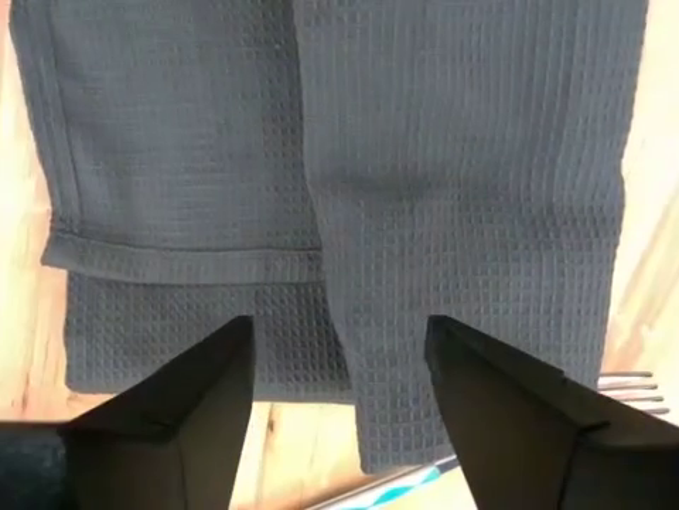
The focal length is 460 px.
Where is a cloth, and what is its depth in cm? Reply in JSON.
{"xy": [331, 162], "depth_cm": 16.8}
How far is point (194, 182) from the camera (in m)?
0.188
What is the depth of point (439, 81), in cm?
15.6
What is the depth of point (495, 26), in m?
0.153
